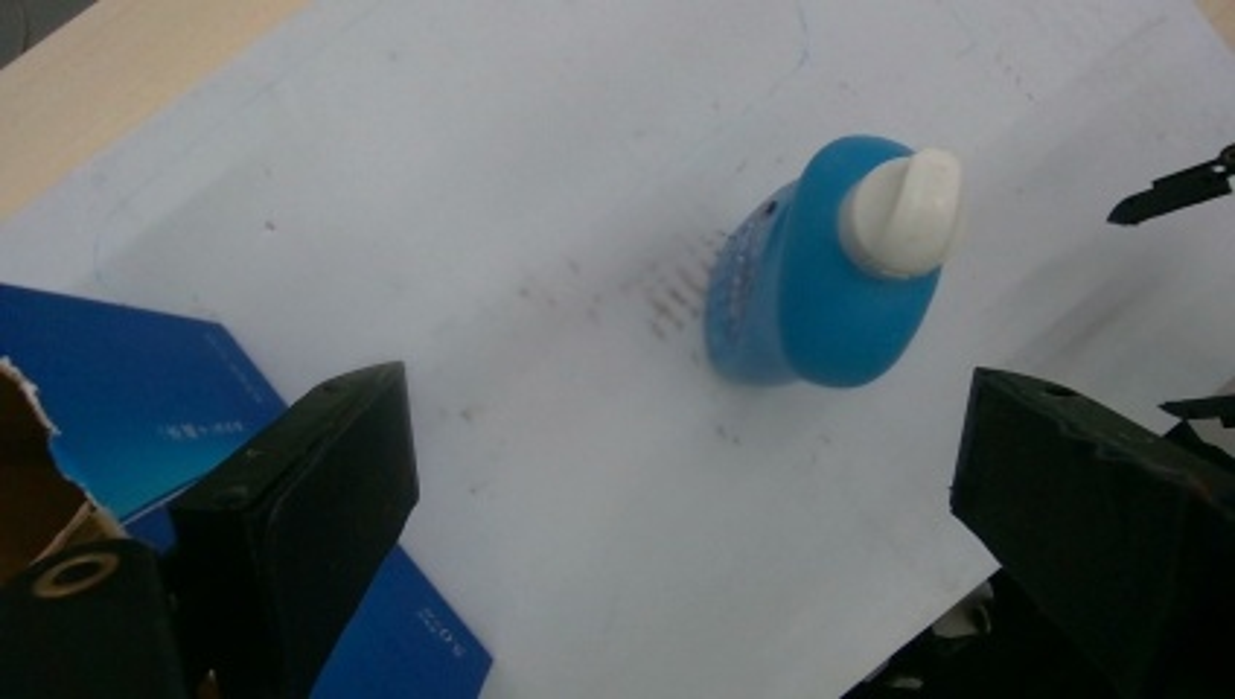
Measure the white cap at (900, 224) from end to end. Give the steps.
Real size ≈ 3.2 cm
Edges: (897, 160), (903, 279)
Apparent size = √((903 - 897)² + (279 - 160)²) = 119 px
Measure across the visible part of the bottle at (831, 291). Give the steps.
Real size ≈ 7.9 cm
Edges: (828, 382), (837, 141)
Apparent size = √((837 - 828)² + (382 - 141)²) = 241 px
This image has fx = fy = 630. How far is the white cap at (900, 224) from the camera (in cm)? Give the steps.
Distance from the camera = focal length · real size / apparent size = 630 · 3.2 / 119 = 16.9 cm
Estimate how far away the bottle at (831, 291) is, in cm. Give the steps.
Distance from the camera = focal length · real size / apparent size = 630 · 7.9 / 241 = 20.7 cm
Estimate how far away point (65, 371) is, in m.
0.221
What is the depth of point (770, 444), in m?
0.361
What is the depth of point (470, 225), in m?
0.361
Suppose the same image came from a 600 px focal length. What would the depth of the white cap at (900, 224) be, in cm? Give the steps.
Distance from the camera = focal length · real size / apparent size = 600 · 3.2 / 119 = 16.1 cm
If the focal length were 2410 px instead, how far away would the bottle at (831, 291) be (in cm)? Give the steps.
Distance from the camera = focal length · real size / apparent size = 2410 · 7.9 / 241 = 79.0 cm
